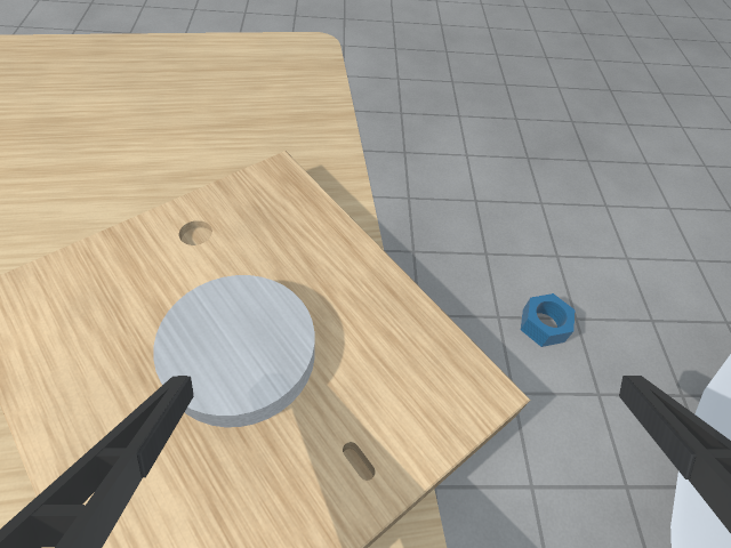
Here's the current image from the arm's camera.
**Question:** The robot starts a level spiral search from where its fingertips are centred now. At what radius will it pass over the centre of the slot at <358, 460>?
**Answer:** 1.2 centimeters

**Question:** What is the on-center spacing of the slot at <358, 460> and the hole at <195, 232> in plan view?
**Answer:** 9.7 centimeters

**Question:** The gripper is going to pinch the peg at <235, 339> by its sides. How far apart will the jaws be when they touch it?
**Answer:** 4.5 centimeters

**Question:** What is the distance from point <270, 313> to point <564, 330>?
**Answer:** 10.1 centimeters

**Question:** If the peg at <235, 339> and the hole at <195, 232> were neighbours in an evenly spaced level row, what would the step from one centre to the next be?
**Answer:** 5.2 centimeters

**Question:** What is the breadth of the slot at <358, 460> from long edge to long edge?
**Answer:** 0.5 centimeters

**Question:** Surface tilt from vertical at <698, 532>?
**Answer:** 69°

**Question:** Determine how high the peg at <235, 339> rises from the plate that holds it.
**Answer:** 0.9 centimeters

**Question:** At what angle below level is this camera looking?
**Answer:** 54°

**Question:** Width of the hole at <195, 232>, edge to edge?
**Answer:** 1.1 centimeters

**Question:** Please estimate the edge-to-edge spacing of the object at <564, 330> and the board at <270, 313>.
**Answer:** 2.6 centimeters

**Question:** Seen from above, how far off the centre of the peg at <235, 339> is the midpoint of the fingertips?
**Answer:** 5.0 centimeters

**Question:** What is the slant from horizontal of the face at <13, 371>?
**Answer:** 0°

